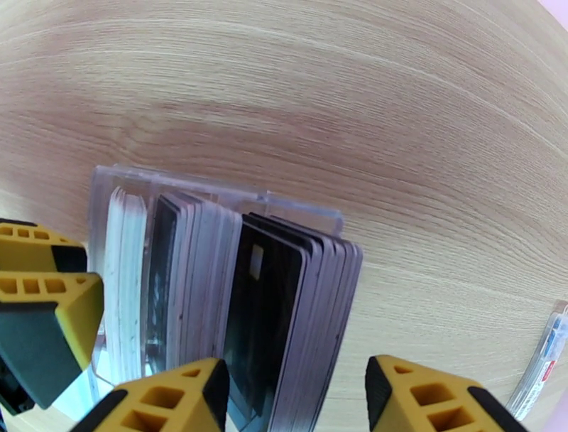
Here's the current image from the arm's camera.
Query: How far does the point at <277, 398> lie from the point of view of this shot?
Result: About 8 cm
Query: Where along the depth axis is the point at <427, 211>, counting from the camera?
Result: About 16 cm
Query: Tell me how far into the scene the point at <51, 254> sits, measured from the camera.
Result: About 11 cm
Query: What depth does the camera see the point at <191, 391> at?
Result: About 7 cm
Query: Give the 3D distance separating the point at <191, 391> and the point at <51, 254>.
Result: About 11 cm
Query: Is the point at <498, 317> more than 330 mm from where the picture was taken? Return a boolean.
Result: False
